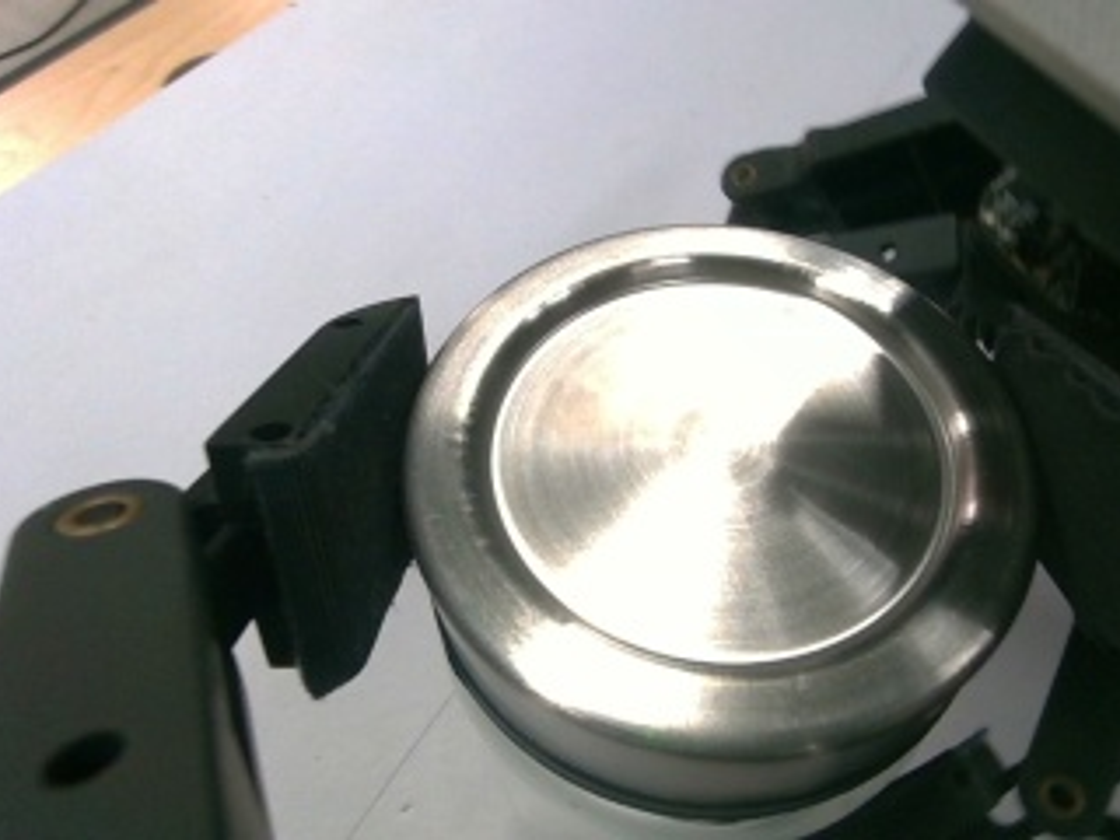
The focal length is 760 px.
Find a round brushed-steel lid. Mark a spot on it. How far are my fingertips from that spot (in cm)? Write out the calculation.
Where the fingertips would meet: pixel (695, 387), depth ≈ 10.8 cm
Round brushed-steel lid: pixel (719, 505), depth ≈ 8.7 cm
Forward = object depth − fingertip depth = 8.7 − 10.8 = -2.1 cm
Right of the fingertips ≈ 0.2 cm
Down from the fingertips ≈ 1.4 cm
Total distance = √(forward² + right² + down²) = √((-2.1)² + 0.2² + 1.4²) = 2.5 cm
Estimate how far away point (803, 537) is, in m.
0.085
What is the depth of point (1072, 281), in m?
0.114
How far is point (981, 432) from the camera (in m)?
0.092
